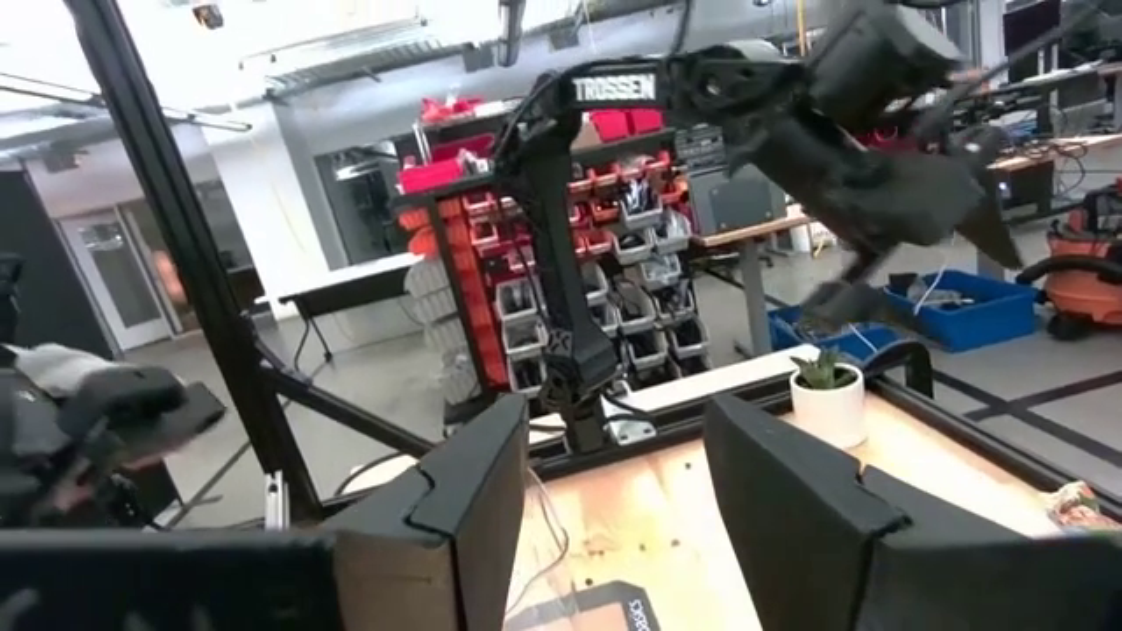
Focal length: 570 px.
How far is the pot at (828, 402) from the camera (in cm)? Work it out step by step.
Physical size ≈ 7.3 cm
Edges: (792, 401), (863, 398)
Size in the image = √((863 − 792)² + (401 − 398)²) = 71 px
Distance = focal length × physical size ÷ size in the image = 570 × 7.3 ÷ 71 = 58.6 cm
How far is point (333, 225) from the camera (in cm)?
491.5
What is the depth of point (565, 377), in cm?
67.3
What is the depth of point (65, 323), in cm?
239.8
